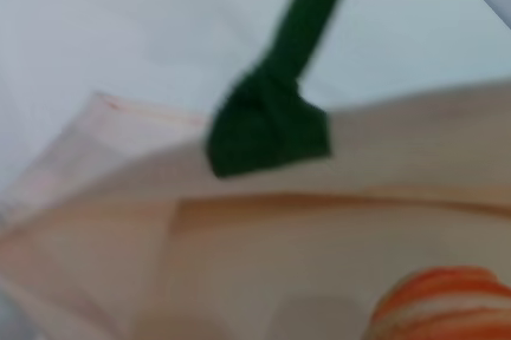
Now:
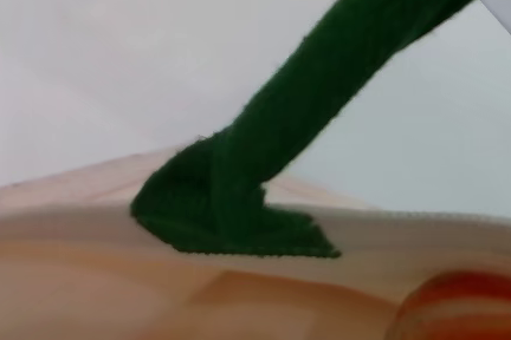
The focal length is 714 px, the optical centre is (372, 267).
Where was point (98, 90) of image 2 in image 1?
[89, 12]
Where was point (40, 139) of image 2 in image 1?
[46, 54]
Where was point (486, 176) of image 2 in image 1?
[428, 81]
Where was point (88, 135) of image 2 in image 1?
[86, 50]
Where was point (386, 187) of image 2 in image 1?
[343, 90]
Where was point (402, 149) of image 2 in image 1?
[356, 59]
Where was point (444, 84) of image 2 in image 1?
[389, 4]
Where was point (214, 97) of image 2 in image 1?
[190, 17]
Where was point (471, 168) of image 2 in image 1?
[415, 74]
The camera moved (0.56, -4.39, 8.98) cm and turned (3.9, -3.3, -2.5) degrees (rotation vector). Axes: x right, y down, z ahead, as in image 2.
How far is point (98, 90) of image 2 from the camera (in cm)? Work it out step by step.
In image 1: (89, 12)
Lens distortion: small
With the camera's turn undone = (89, 12) rotated by (-3.9, 3.3, 2.5) degrees = (151, 59)
Shift in x = 151 - 98 = 53 px
Pixels from centre = 151 - 372 = -221 px
Depth = (focal length × move right - pixels from centre × move ahead) / shift = (714 × 0.56 - (-221) × 8.98) / 53 = (399.84 - (-1984.58)) / 53 = 2384.42 / 53 = 45.0 cm
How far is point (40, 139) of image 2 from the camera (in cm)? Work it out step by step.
In image 1: (46, 54)
Lens distortion: small
With the camera's turn undone = (46, 54) rotated by (-3.9, 3.3, 2.5) degrees = (108, 98)
Shift in x = 108 - 40 = 68 px
Pixels from centre = 108 - 372 = -264 px
Depth = (focal length × move right - pixels from centre × move ahead) / shift = (714 × 0.56 - (-264) × 8.98) / 68 = (399.84 - (-2370.72)) / 68 = 2770.56 / 68 = 40.7 cm
